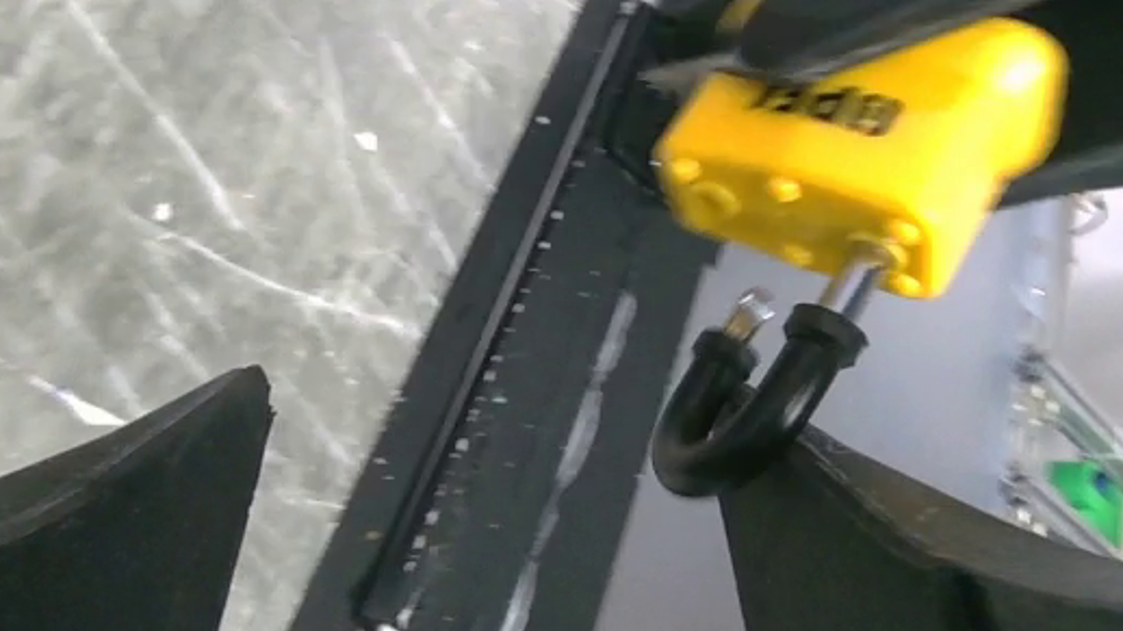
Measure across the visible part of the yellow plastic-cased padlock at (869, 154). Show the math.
Physical size ≈ 3.3 cm
Endpoints: (852, 68), (898, 294)
Apparent size = sqrt((898 - 852)^2 + (294 - 68)^2) = 231 px
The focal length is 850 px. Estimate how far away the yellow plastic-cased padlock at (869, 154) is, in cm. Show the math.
Distance from the camera = focal length * physical size / apparent size = 850 * 3.3 / 231 = 12.1 cm
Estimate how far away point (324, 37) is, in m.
0.417
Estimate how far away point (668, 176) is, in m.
0.134
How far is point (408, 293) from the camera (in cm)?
42.2
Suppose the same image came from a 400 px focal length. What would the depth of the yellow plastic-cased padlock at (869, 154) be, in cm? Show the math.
Distance from the camera = focal length * physical size / apparent size = 400 * 3.3 / 231 = 5.7 cm
